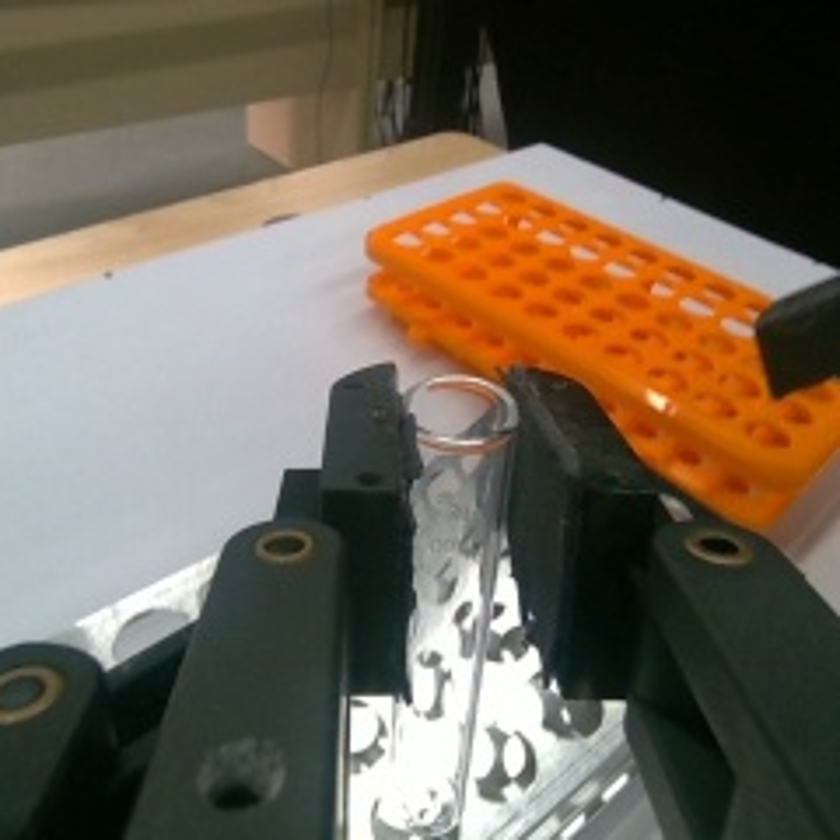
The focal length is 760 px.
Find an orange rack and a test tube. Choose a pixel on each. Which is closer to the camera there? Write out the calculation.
Orange rack: at (516, 285), depth ≈ 37.4 cm
Test tube: at (439, 764), depth ≈ 10.8 cm
Comparison: 10.8 < 37.4
Closer to the camera: test tube
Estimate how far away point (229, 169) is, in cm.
220.3
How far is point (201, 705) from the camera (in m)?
0.054
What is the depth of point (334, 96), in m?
1.804
